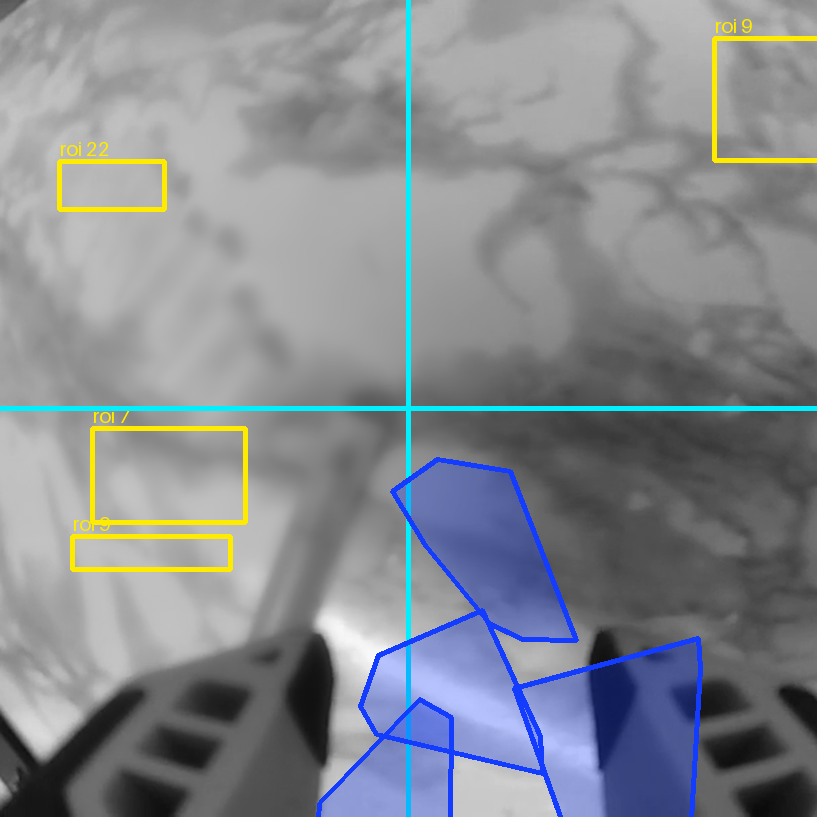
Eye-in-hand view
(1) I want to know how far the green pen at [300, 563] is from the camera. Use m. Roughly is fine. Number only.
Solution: 0.15
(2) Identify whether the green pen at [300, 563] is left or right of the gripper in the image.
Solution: left
